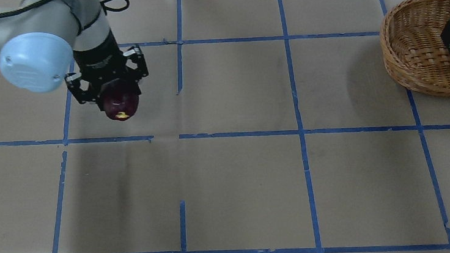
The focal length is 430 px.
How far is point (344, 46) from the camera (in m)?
0.95
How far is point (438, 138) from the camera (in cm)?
85.3
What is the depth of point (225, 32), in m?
0.99
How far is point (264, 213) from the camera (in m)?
0.81
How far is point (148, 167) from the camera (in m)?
0.86
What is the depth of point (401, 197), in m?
0.80
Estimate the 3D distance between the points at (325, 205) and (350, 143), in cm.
14.7
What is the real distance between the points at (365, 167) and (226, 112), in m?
0.29
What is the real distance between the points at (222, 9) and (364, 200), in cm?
53.1
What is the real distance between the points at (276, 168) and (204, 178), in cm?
14.4
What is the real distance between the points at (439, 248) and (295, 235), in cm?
25.4
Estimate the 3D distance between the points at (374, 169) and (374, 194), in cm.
5.1
